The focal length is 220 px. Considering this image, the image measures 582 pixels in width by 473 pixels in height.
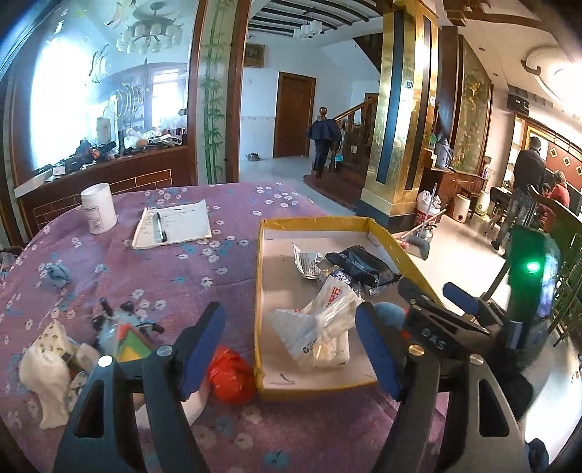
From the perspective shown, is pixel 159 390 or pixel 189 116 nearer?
pixel 159 390

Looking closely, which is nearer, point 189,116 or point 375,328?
point 375,328

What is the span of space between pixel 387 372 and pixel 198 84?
143.2 cm

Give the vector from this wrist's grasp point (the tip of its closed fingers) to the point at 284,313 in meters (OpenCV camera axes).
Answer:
(-0.005, 0.035, 0.092)

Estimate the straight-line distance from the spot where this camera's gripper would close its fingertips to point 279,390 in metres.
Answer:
0.091

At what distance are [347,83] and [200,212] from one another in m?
5.704

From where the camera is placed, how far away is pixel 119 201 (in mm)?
522

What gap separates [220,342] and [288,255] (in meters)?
0.198

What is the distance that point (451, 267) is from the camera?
5.772 feet

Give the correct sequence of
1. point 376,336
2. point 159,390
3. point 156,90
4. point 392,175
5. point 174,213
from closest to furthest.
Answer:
point 159,390
point 376,336
point 174,213
point 156,90
point 392,175

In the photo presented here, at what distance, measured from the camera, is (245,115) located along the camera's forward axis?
397.7 cm

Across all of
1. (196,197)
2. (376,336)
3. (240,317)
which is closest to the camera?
(376,336)

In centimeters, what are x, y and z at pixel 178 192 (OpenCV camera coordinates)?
(-34.0, -16.1, 60.2)

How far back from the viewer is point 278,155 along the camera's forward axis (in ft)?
15.716

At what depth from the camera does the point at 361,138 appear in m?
3.266

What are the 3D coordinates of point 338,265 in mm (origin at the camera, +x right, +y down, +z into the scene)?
(76, 32, 353)

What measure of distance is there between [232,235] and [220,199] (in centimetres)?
20.7

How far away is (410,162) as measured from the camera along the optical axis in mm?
1814

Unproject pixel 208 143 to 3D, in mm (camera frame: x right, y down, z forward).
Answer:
(-502, -626, 1204)

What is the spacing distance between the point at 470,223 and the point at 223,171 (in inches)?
151.93

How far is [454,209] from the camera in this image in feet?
9.220

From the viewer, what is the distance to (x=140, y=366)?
0.063m

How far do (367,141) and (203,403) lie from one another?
12.582 feet

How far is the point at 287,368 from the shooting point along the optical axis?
0.214m

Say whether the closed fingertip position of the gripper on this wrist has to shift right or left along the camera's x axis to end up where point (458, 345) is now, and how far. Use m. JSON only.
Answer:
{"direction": "right", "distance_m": 0.106}

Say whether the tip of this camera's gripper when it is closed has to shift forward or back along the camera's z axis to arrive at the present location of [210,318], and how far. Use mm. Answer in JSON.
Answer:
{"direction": "back", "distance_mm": 35}
